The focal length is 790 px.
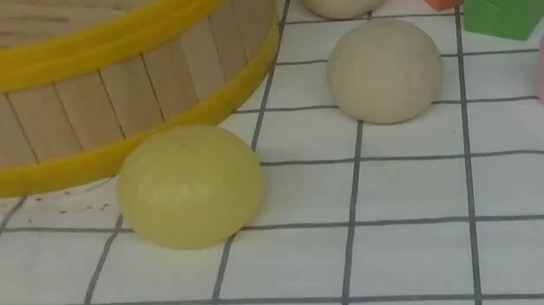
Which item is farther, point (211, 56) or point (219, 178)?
point (211, 56)

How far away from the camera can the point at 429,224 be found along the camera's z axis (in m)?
0.291

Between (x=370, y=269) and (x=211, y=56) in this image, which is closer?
(x=370, y=269)

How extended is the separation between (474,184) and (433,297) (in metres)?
0.059

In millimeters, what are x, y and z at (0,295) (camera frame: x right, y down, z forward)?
(-103, 55, 315)

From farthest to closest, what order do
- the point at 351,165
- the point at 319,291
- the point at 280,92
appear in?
1. the point at 280,92
2. the point at 351,165
3. the point at 319,291

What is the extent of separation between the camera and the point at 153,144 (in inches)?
12.43

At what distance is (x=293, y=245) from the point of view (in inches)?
11.69

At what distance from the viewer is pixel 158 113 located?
14.04 inches

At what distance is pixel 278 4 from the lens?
46.1 cm

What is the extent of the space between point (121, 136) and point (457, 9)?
19.0 cm

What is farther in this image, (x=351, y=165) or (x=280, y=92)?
(x=280, y=92)

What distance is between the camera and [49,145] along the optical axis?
1.124 feet

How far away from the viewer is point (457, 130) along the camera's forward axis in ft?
1.094

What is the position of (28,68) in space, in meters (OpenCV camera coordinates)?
(-0.092, -0.032, 0.322)

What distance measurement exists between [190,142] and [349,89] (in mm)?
81

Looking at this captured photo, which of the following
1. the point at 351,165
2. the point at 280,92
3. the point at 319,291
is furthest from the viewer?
the point at 280,92

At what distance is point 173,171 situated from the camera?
0.990 feet

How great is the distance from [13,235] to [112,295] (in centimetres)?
6.2

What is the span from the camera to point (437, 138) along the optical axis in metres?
0.331

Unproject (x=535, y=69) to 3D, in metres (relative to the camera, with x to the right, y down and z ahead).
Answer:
(0.124, -0.040, 0.363)

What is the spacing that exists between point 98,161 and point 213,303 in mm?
99

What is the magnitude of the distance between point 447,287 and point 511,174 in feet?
0.212
